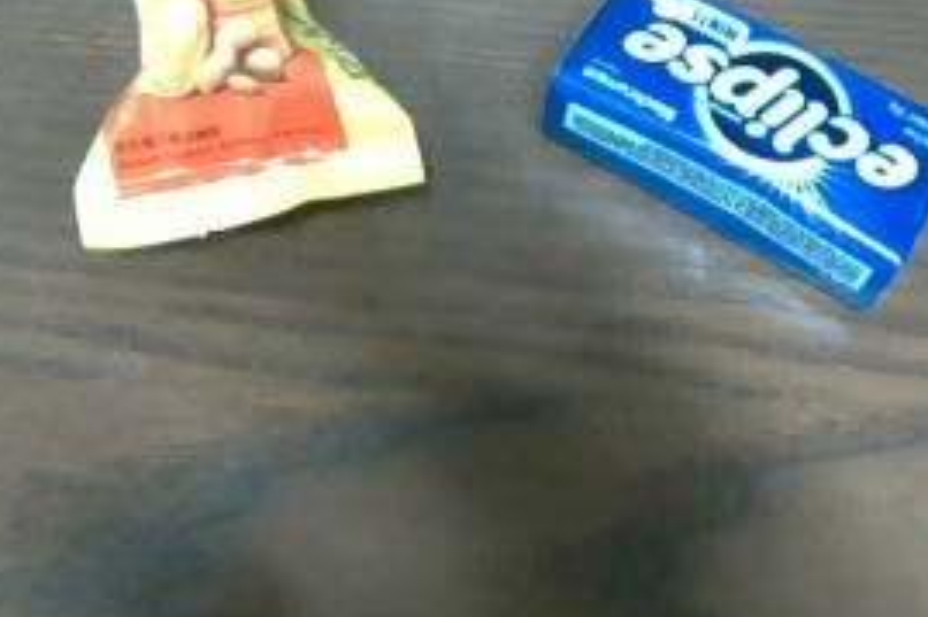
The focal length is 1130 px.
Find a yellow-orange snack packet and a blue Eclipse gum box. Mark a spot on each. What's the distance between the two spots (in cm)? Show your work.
Yellow-orange snack packet: at (253, 122), depth ≈ 21.0 cm
Blue Eclipse gum box: at (715, 112), depth ≈ 21.6 cm
Gap across the image ≈ 8.8 cm
Depth gap = 21.6 - 21.0 = 0.6 cm
Straight-line distance = √(gap across the image² + depth gap²) = √(8.8² + 0.6²) = 8.8 cm
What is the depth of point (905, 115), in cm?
21.8
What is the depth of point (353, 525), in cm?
20.5
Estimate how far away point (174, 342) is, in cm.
21.7
